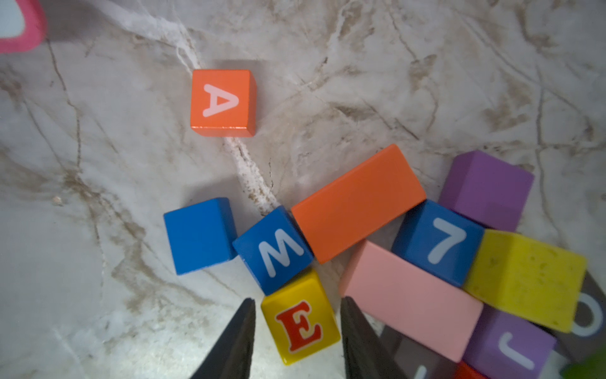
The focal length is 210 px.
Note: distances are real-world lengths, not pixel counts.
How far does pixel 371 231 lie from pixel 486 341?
0.228 feet

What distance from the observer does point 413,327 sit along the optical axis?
9.9 cm

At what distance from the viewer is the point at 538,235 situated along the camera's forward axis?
112mm

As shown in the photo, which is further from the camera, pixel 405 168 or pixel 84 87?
pixel 84 87

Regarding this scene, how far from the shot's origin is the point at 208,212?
0.10 metres

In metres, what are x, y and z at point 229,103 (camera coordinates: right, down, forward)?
(-0.034, -0.040, 0.107)

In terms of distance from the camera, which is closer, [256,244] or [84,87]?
[256,244]

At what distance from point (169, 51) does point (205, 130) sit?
0.06 metres

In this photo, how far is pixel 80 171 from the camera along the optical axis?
12.3 cm

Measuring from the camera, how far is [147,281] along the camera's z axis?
119 millimetres

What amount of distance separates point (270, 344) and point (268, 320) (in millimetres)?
28

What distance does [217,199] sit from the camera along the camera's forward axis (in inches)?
4.14

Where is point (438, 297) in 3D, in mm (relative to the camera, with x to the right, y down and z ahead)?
(65, 47, 99)

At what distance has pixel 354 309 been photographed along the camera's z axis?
0.277 feet

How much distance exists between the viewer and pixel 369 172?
0.10m

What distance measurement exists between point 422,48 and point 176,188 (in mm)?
157
